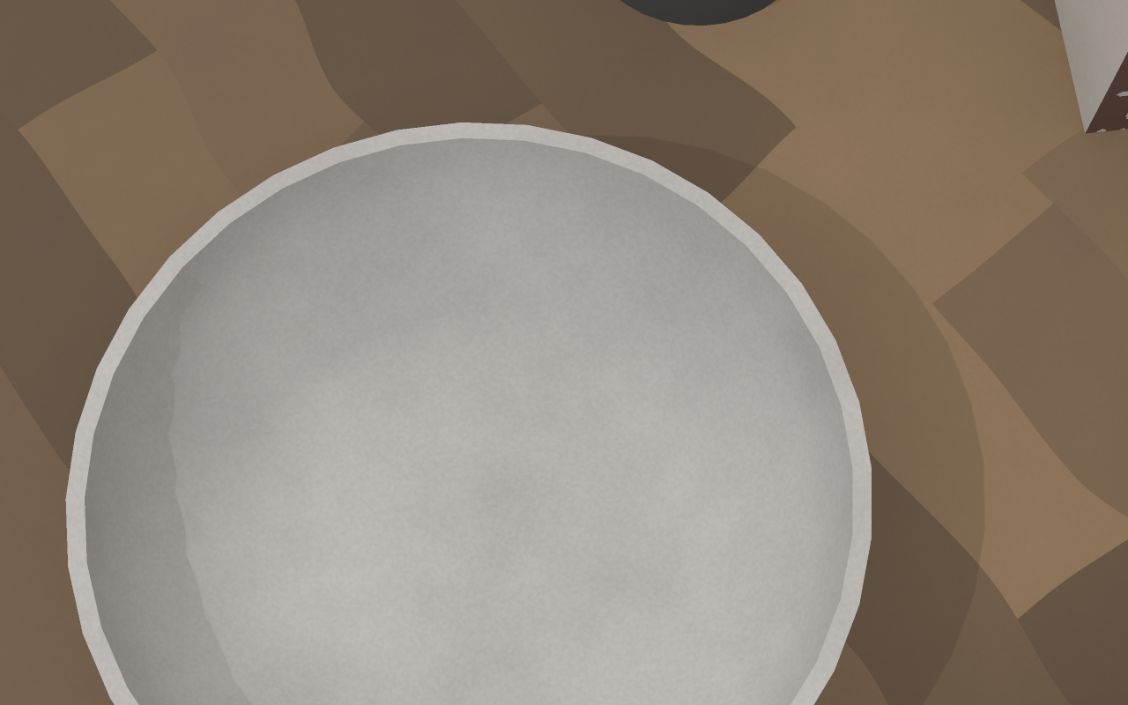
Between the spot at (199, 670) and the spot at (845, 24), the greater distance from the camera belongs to the spot at (845, 24).
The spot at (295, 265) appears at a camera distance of 33.7 cm.
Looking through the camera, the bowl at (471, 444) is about 34.0 cm away.
